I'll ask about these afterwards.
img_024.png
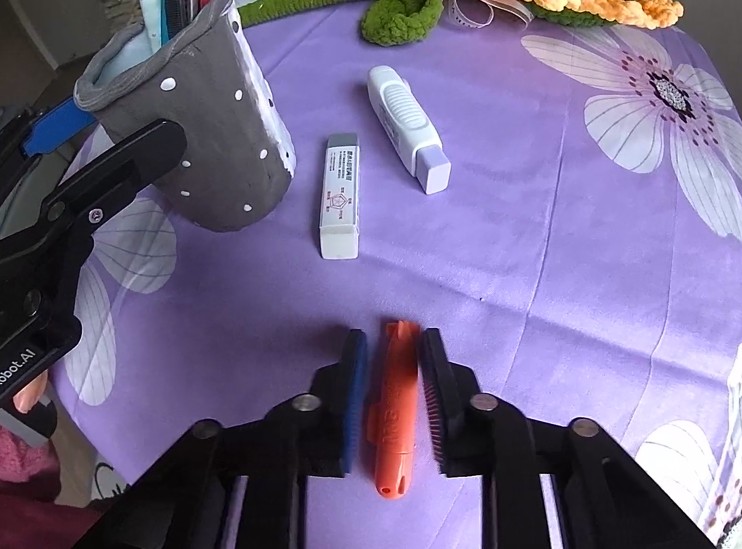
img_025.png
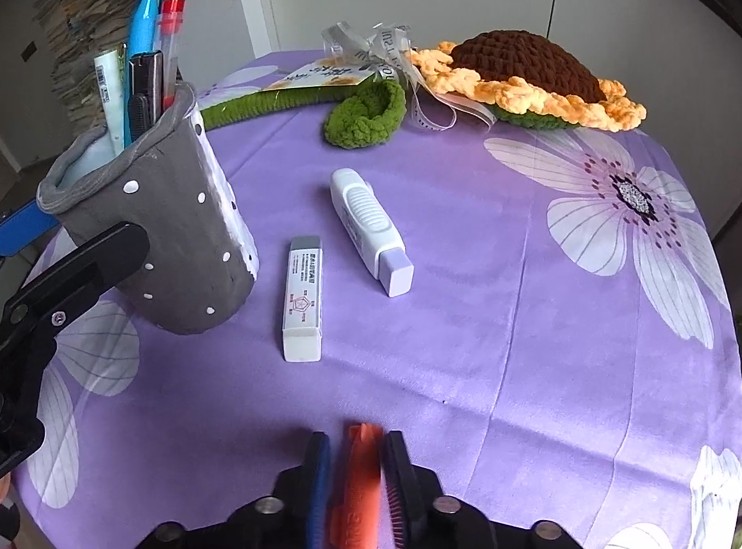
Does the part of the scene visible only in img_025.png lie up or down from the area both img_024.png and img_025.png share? up
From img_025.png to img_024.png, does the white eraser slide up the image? yes
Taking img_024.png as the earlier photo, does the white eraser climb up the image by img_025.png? no
